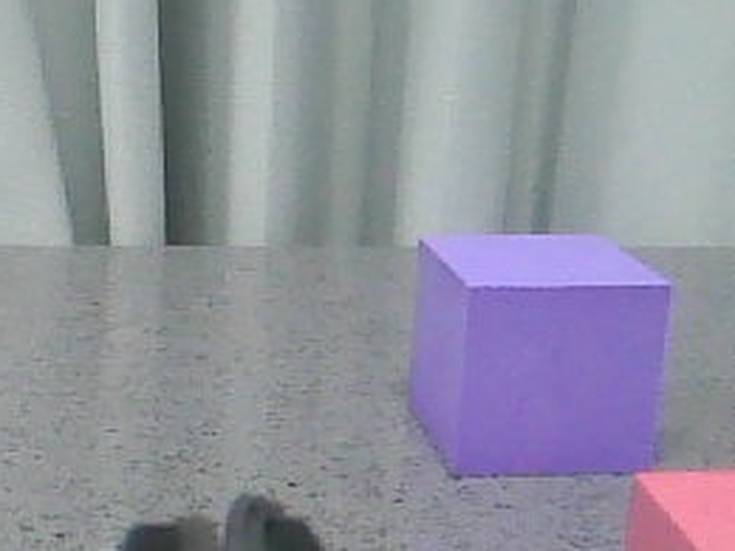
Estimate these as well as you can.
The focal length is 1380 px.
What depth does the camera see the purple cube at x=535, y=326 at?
That's 40.4 centimetres.

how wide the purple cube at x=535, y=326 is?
7.9 centimetres wide.

